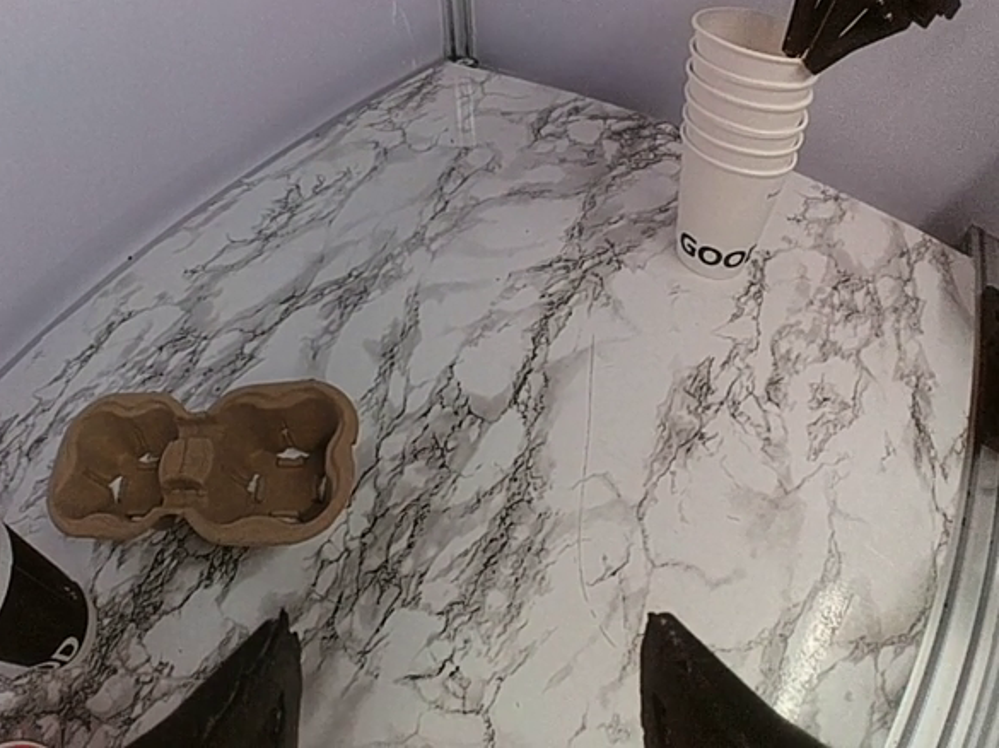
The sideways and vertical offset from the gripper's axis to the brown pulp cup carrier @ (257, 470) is 13.5 cm to the left and 12.9 cm down.
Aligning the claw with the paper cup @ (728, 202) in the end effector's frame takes 18.2 cm to the right and 2.9 cm up.
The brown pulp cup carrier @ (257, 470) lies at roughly 35.0 cm from the camera.
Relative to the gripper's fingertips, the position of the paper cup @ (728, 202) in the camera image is higher.
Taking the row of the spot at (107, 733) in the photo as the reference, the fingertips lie above it.
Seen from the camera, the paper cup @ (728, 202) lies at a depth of 36.4 cm.
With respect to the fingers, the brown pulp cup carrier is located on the left.
